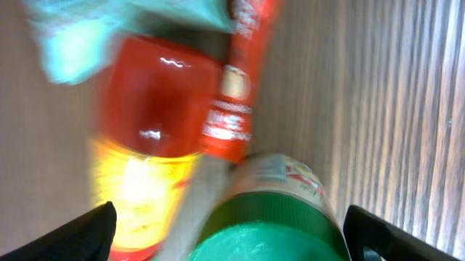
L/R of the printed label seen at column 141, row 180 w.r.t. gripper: left
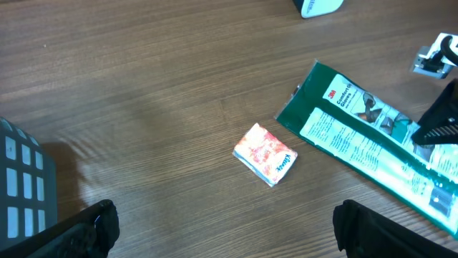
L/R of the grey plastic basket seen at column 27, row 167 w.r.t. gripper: left
